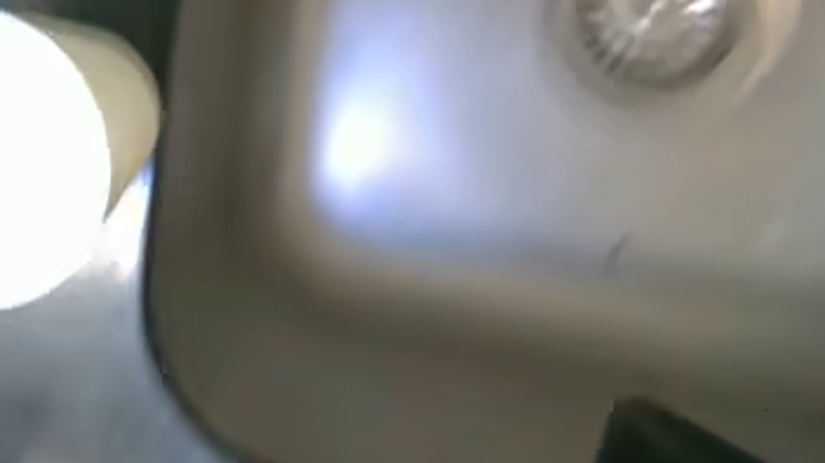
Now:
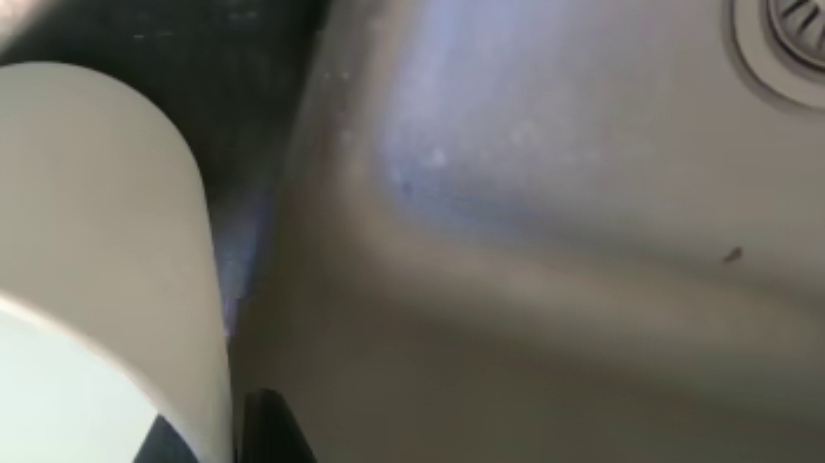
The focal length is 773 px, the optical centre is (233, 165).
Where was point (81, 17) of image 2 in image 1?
out of view
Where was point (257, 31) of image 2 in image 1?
out of view
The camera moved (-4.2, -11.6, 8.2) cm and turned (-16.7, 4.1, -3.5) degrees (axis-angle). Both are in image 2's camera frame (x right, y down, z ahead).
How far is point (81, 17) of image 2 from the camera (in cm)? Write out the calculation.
Same point in image 1: out of view, so can't triangulate
Estimated depth ~ 14.7 cm
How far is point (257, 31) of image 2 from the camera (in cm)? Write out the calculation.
Same point in image 1: out of view, so can't triangulate
Estimated depth ~ 14.4 cm
